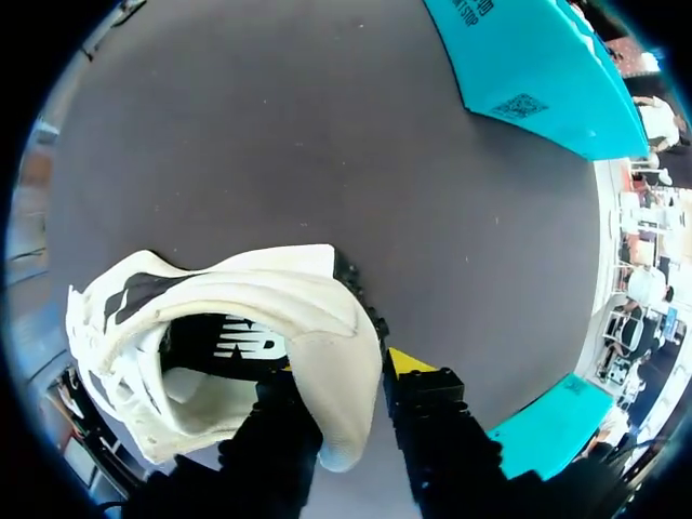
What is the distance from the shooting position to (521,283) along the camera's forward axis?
19.8 centimetres

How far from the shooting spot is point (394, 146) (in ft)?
0.505

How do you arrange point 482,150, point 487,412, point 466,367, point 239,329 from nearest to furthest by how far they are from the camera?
point 239,329, point 482,150, point 466,367, point 487,412

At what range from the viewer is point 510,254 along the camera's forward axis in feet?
0.619

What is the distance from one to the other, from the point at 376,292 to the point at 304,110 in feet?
0.490

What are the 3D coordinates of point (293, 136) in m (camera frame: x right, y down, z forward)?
(-0.049, -0.093, 0.140)

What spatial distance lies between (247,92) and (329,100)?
0.227 ft

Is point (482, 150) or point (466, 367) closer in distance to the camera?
point (482, 150)

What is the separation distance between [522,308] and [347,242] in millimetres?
205

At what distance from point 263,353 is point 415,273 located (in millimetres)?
122

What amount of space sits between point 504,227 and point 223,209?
0.238 m

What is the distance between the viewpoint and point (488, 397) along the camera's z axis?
0.720 ft

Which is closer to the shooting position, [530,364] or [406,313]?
[406,313]

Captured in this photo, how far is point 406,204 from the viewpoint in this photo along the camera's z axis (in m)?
0.163

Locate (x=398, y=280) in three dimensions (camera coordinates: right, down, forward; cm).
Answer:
(2.8, 1.1, 17.1)

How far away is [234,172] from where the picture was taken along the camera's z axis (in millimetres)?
136

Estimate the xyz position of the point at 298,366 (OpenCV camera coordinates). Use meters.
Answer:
(-0.021, 0.034, 0.070)

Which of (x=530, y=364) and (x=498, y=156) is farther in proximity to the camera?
(x=530, y=364)

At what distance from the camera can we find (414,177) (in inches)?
6.32

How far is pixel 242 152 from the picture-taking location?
0.442ft

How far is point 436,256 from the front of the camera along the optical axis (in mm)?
173

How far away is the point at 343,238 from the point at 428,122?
120 millimetres

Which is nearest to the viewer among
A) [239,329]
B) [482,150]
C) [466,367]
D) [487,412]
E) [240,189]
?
[239,329]
